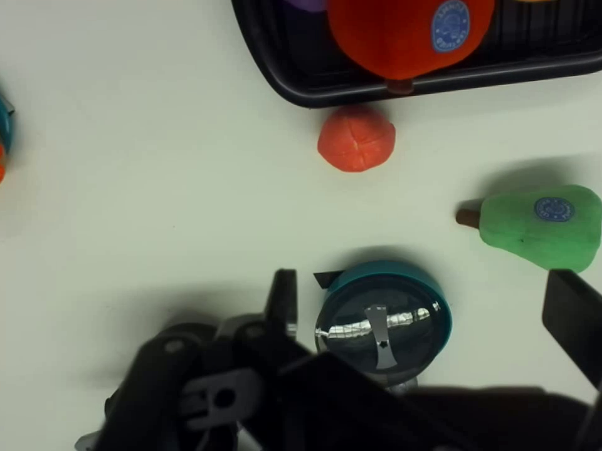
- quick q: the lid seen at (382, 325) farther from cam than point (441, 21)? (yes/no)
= yes
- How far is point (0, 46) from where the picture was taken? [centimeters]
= 34.8
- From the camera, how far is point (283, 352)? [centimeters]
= 10.6
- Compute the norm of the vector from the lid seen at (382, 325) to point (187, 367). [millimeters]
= 295
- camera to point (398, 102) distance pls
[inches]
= 12.8
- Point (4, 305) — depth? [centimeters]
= 47.0
